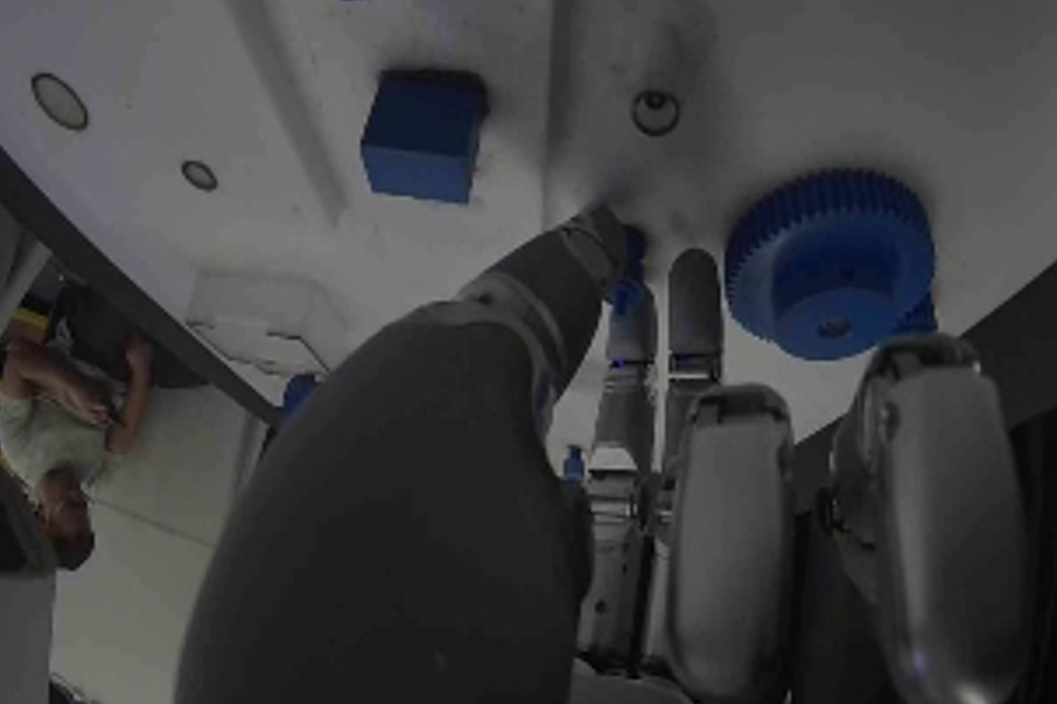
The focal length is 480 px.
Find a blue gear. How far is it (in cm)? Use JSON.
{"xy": [831, 264], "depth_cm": 10.9}
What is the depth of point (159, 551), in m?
1.621
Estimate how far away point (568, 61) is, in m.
0.093
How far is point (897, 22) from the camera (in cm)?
6.8
